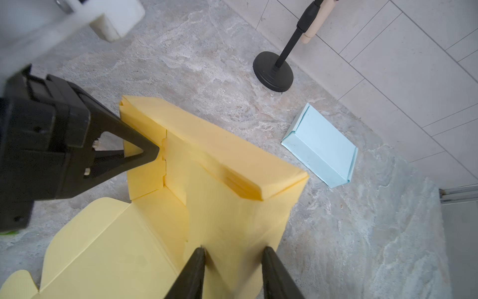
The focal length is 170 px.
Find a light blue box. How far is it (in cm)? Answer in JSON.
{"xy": [312, 139], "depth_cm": 35.2}
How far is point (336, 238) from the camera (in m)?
0.34
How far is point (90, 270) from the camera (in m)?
0.17
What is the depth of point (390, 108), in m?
0.49
